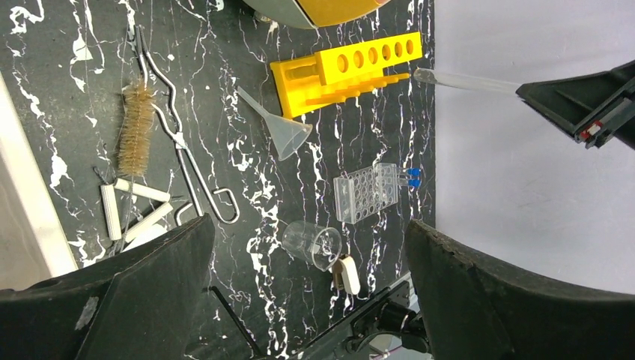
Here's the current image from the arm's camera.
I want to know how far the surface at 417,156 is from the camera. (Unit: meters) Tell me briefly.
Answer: The depth of the surface at 417,156 is 0.720 meters.
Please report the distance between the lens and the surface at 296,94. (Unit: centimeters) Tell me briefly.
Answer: The estimated depth of the surface at 296,94 from the camera is 44.6 centimeters.
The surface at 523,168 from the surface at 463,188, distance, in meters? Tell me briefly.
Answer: The real-world distance between the surface at 523,168 and the surface at 463,188 is approximately 0.134 meters.
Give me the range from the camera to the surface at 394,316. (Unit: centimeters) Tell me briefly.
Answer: The z-distance from the camera to the surface at 394,316 is 64.2 centimeters.
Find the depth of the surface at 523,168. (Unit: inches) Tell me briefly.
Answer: The surface at 523,168 has a depth from the camera of 26.7 inches.
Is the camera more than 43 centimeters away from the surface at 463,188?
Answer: yes
